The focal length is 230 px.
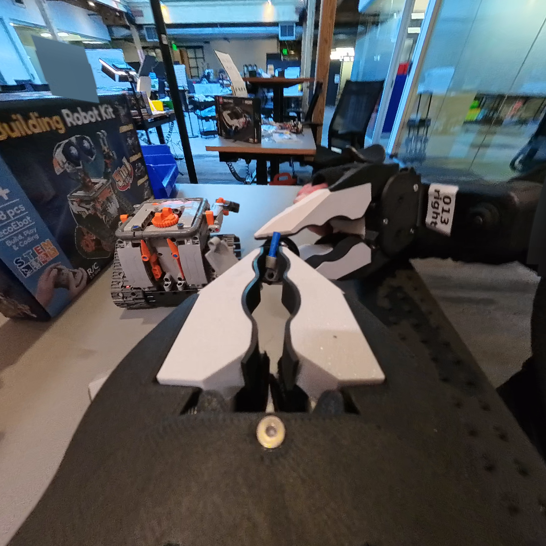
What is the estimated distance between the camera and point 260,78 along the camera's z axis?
2144mm

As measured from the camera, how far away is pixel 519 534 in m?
0.142

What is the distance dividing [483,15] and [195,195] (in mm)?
4142

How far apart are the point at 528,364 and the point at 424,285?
0.140 m

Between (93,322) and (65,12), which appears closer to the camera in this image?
(93,322)

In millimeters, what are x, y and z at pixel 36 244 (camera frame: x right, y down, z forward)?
(-276, -33, 268)

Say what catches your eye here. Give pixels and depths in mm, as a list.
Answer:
- counter (74,339): 273 mm

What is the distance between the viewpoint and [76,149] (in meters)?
0.309

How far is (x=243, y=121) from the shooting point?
1.603 meters

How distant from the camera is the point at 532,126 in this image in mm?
3036

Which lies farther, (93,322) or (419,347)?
(93,322)

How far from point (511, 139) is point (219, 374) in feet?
16.157

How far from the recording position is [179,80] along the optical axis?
178.64 inches

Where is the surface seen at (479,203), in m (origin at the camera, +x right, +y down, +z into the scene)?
(0.143, -0.048, 0.159)

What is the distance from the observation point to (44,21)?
188.41 inches

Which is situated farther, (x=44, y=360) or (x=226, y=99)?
(x=226, y=99)

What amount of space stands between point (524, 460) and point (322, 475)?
24.2cm

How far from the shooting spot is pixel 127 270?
25.8 centimetres
